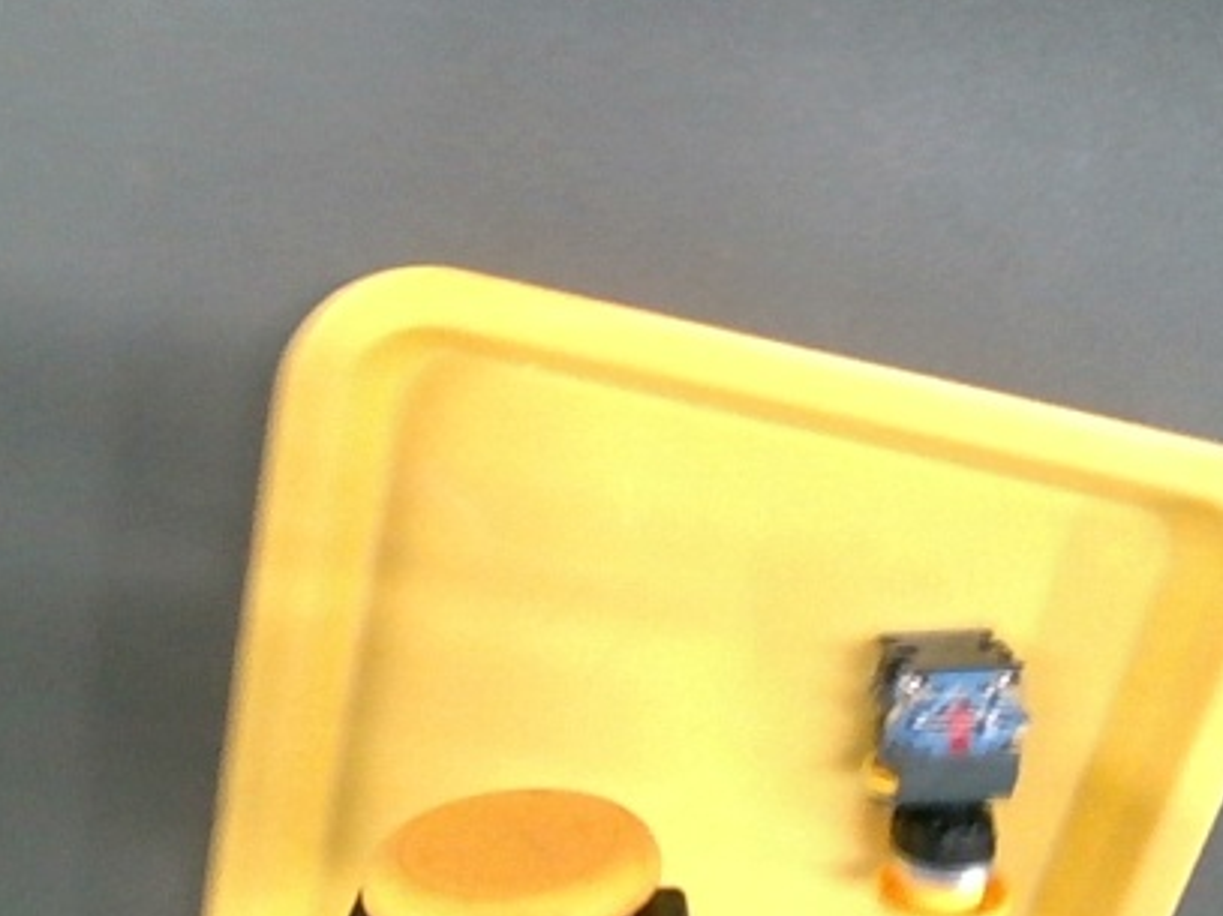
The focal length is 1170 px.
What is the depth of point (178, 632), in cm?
33.6
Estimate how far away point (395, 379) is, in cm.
30.8
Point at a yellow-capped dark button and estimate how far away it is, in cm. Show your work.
Position in the image: (512, 872)
Edges: (365, 882), (656, 882)
Size in the image = 656 - 365 = 291 px
Actual size ≈ 3.7 cm
Depth = focal length × actual size / size in the image = 1170 × 3.7 / 291 = 14.9 cm
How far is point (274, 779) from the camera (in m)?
0.327
